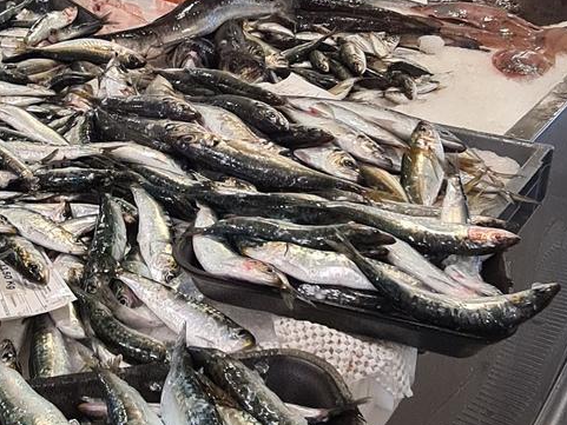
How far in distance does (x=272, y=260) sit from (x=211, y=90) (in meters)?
0.83

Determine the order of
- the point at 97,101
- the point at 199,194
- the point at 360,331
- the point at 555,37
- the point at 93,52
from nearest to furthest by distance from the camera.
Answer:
the point at 360,331
the point at 199,194
the point at 97,101
the point at 93,52
the point at 555,37

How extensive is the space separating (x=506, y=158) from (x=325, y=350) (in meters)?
0.89

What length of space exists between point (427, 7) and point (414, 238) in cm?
207

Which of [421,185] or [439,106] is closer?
[421,185]

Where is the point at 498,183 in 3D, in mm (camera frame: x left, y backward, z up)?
(-448, -1640, 69)

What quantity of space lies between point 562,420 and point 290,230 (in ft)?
6.52

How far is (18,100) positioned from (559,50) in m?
1.92

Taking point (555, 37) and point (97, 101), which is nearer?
point (97, 101)

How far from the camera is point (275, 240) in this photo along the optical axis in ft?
4.00

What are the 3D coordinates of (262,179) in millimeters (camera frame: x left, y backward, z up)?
(46, -1463, 68)

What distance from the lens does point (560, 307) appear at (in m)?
2.79

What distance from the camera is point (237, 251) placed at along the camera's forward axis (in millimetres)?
1211

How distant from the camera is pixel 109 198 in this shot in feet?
4.52

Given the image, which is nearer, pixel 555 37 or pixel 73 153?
pixel 73 153

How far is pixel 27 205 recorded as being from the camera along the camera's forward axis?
138 centimetres

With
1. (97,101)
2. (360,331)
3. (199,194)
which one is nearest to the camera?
(360,331)

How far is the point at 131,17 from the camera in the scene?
2691 mm

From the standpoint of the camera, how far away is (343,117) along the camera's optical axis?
1824 millimetres

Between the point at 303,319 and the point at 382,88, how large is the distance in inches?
50.2

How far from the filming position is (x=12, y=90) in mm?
1876

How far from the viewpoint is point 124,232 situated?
131 cm

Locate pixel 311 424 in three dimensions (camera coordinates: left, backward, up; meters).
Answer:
(-0.03, -0.96, -0.26)
